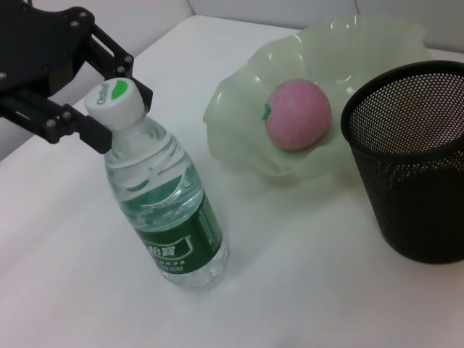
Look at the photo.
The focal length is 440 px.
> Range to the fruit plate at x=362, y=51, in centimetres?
I'd estimate 44.1 centimetres.
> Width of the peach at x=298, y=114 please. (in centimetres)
Close to 5.6 centimetres.
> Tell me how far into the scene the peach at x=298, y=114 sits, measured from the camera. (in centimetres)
Close to 38.9 centimetres.
